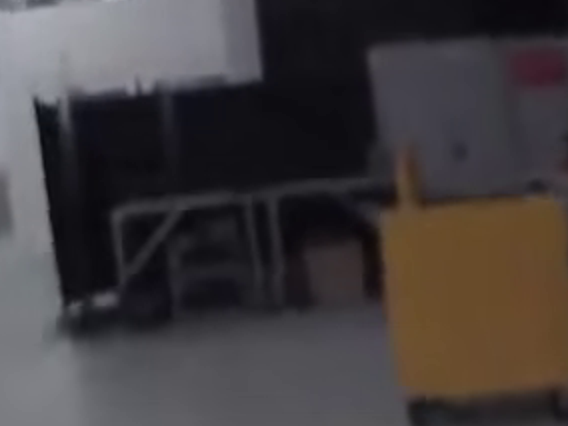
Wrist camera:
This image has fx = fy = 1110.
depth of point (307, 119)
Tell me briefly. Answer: The depth of point (307, 119) is 254.2in.
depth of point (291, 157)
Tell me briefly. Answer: The depth of point (291, 157) is 255.5in.
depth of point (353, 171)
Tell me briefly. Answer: The depth of point (353, 171) is 252.3in.
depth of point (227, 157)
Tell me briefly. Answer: The depth of point (227, 157) is 259.0in.
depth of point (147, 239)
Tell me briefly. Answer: The depth of point (147, 239) is 264.1in.
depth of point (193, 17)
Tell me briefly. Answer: The depth of point (193, 17) is 275.0in.
